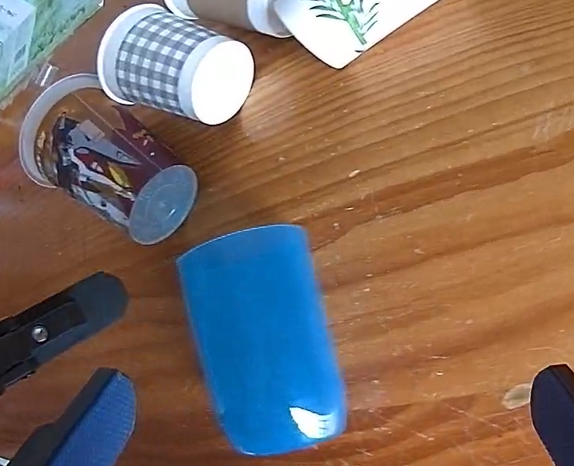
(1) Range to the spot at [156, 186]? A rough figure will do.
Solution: 26 centimetres
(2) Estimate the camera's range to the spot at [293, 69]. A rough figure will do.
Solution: 28 centimetres
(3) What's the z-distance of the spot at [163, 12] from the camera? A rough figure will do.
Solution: 28 centimetres
